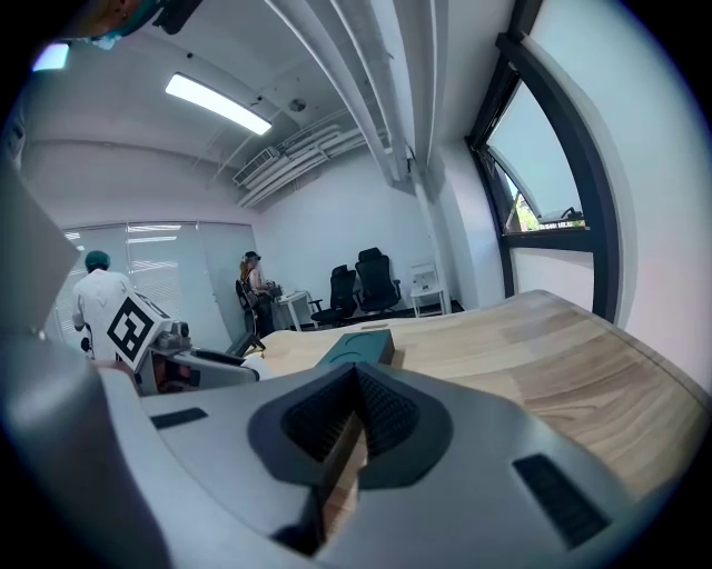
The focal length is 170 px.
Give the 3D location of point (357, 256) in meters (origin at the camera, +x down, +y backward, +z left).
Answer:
(-0.408, -2.642, -0.012)

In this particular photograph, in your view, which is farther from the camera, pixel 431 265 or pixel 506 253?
pixel 431 265

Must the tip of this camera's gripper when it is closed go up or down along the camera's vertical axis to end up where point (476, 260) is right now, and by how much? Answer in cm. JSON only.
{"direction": "up", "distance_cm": 22.6}

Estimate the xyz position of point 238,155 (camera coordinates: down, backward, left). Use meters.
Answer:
(-2.218, -2.153, 2.064)

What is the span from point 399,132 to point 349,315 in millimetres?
2147

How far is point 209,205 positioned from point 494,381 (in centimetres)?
370.3

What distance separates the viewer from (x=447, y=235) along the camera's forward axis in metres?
1.96

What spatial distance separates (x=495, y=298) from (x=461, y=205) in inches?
32.94

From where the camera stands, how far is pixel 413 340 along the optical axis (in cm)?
48.2

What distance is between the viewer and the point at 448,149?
3.550ft

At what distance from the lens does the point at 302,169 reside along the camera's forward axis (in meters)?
2.31

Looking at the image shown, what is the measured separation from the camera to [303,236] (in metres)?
2.88

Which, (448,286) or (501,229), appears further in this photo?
(448,286)

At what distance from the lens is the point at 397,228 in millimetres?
2387

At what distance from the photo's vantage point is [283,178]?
7.887 feet

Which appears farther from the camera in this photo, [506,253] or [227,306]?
[227,306]

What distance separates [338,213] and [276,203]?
4.615 feet

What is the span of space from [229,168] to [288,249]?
7.016 feet

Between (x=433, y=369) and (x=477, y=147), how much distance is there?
5.199 ft

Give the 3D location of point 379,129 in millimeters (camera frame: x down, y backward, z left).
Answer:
(-2140, -1868, -322)

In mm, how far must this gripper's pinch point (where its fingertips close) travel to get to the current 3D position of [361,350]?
303

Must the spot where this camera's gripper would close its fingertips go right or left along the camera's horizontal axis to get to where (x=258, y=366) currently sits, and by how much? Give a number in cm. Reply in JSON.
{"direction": "left", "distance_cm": 11.8}

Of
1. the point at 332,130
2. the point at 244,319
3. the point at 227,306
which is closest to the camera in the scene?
the point at 332,130

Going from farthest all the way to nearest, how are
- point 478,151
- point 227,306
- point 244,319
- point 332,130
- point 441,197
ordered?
1. point 244,319
2. point 227,306
3. point 332,130
4. point 441,197
5. point 478,151

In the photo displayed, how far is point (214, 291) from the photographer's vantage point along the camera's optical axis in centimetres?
217.7

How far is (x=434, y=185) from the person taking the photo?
1793 mm

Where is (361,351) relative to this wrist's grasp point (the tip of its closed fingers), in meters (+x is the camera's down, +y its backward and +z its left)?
(0.113, -0.274, -0.017)
